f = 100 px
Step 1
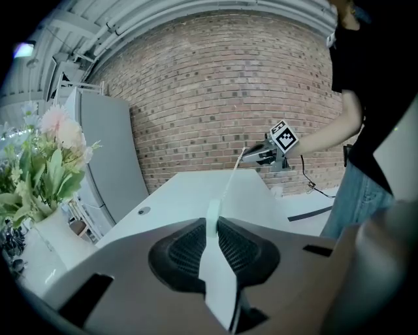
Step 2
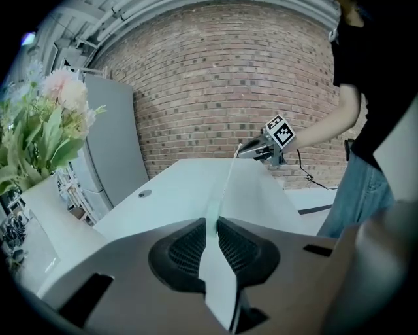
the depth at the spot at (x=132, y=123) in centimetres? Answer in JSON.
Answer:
{"result_cm": 74}
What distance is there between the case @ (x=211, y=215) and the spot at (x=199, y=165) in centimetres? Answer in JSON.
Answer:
{"result_cm": 52}
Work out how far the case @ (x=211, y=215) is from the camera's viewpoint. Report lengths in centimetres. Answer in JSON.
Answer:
{"result_cm": 11}
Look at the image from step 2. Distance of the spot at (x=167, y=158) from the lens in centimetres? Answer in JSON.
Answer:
{"result_cm": 95}
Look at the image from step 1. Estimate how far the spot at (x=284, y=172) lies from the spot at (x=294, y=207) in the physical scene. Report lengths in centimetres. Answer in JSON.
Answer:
{"result_cm": 51}
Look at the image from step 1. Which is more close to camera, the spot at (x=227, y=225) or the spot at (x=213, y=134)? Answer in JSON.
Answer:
{"result": "spot at (x=227, y=225)"}
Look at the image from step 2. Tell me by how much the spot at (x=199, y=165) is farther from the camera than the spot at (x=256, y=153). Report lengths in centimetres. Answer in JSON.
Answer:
{"result_cm": 31}
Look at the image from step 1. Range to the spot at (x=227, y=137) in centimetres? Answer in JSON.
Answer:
{"result_cm": 79}
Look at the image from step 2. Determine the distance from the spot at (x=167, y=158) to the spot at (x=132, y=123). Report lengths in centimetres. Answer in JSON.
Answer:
{"result_cm": 49}
